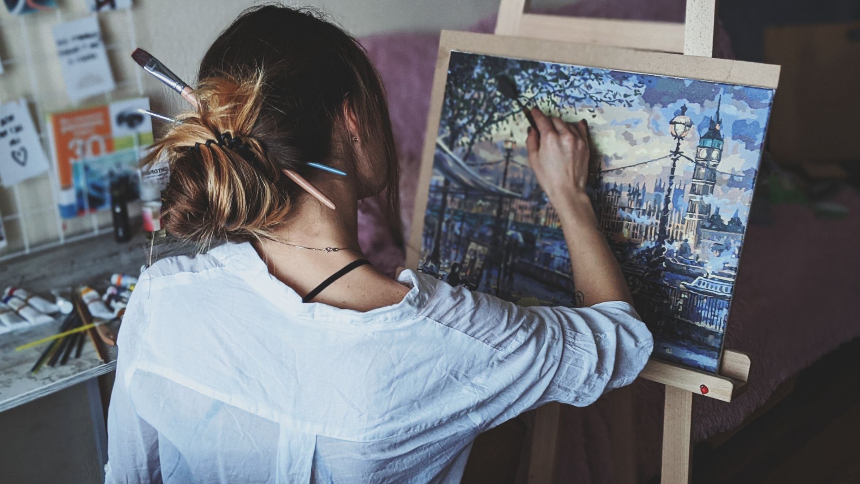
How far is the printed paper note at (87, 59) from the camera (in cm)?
160.0
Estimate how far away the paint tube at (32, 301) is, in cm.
142.6
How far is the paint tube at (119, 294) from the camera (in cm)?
146.2
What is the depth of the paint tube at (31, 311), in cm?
139.1
